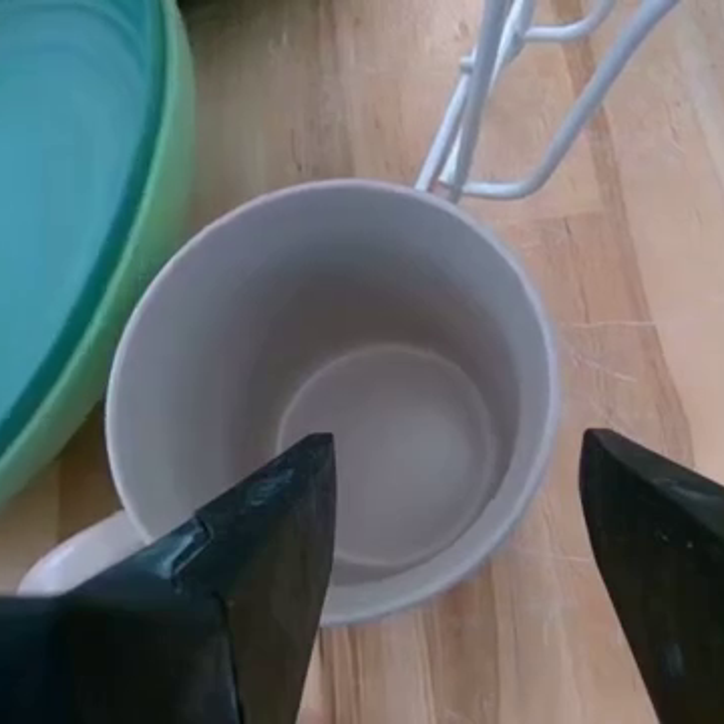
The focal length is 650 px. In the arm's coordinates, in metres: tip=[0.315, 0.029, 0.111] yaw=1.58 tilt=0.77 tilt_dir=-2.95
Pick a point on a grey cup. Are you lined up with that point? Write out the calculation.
Grey cup: at (338, 393)
Spot straight below the gripper: (470, 508)
Error right in the image ≈ -0.051 m
Error up in the image ≈ 0.057 m
Image right, in the arm's axes = (cos(yaw), sin(yaw)) = (cos(1.58), sin(1.58)) = (-0.009, 1.000)
Image up, in the arm's axes = (-sin(yaw), cos(yaw)) = (-1.000, -0.009)
Move = error right × image right + error up × image up = -0.051 × (-0.009, 1.000) + 0.057 × (-1.000, -0.009) = (-0.057, -0.052) m
New position = tip + move = (0.315, 0.029) + (-0.057, -0.052) = (0.258, -0.023) m
Length of the move = √((-0.057)² + (-0.052)²) = 0.077 m
Lined up (within 0.02 m)? 0.077 ≥ 0.02, so no
